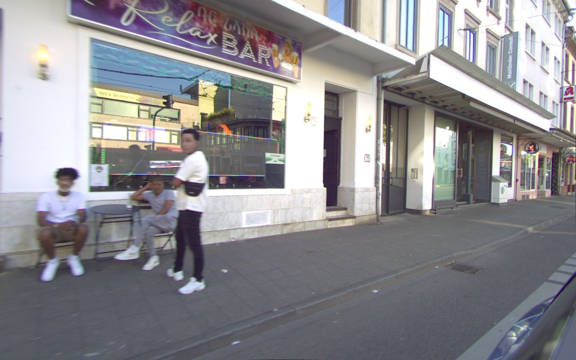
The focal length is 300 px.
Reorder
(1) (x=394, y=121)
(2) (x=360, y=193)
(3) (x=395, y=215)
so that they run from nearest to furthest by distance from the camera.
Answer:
(2) (x=360, y=193), (3) (x=395, y=215), (1) (x=394, y=121)

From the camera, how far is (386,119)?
31.9 ft

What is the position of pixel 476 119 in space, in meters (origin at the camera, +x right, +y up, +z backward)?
(8.02, 2.27, -12.41)

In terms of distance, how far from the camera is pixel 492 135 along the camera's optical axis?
45.3ft

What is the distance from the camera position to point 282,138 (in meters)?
6.31

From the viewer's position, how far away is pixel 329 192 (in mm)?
8333

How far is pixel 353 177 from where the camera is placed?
787cm

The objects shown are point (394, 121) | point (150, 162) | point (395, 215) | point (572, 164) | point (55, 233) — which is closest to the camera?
point (55, 233)

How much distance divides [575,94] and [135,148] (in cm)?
2929

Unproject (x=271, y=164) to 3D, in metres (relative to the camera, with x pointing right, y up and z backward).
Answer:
(-0.25, 0.24, -6.14)

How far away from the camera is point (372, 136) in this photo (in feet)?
26.8

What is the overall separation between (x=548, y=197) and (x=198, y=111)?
20.7m

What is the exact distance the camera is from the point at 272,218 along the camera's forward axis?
6.14m

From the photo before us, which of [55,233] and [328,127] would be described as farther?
[328,127]

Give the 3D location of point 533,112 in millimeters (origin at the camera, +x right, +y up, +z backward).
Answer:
(10612, 2642, -12670)

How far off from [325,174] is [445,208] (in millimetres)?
5470

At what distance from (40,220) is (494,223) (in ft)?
35.4

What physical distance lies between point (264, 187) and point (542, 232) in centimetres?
815

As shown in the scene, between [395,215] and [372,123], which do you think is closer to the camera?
[372,123]

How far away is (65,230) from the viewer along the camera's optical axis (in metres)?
3.41

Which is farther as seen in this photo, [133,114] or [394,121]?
[394,121]

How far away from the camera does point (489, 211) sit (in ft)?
36.8

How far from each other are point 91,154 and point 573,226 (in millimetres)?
13107
